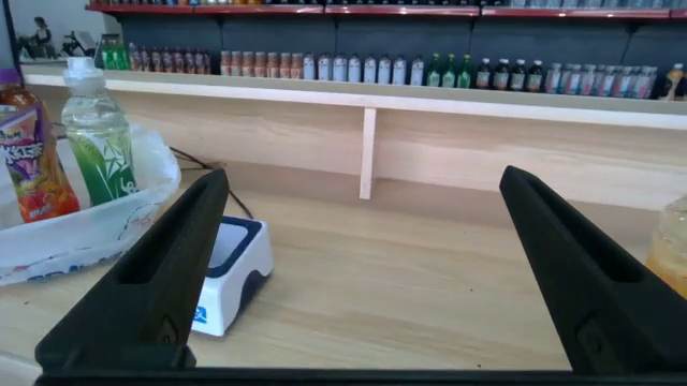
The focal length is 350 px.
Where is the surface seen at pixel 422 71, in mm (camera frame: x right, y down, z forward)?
(416, -654, 1881)

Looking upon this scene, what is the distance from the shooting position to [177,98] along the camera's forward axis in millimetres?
738

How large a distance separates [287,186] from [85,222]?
1.032ft

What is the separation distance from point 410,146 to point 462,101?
140 millimetres

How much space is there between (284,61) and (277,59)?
0.221 feet

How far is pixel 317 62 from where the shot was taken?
2.080 meters

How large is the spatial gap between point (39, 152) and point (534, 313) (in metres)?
0.628

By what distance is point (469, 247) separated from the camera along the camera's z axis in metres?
0.472

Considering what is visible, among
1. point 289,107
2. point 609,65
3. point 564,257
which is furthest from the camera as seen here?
point 609,65

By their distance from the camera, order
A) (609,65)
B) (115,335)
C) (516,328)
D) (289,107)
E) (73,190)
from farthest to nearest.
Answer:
(609,65) → (289,107) → (73,190) → (516,328) → (115,335)

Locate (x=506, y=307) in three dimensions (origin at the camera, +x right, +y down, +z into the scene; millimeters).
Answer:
(171, 121, 372)

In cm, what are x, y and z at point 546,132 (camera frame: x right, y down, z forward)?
(32.3, -9.7, 56.1)

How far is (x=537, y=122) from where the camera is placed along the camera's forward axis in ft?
1.834

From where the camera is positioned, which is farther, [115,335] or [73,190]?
[73,190]

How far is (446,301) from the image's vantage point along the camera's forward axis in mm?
380

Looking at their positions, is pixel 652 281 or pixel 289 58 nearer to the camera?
pixel 652 281

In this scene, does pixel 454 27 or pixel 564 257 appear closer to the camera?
pixel 564 257

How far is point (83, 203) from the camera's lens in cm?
54.0

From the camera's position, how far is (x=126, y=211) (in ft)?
1.417

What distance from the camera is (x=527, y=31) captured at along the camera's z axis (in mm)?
1760

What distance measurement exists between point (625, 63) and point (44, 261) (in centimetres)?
226.4

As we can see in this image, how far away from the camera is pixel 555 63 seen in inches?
67.95

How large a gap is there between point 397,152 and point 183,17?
204.9 cm
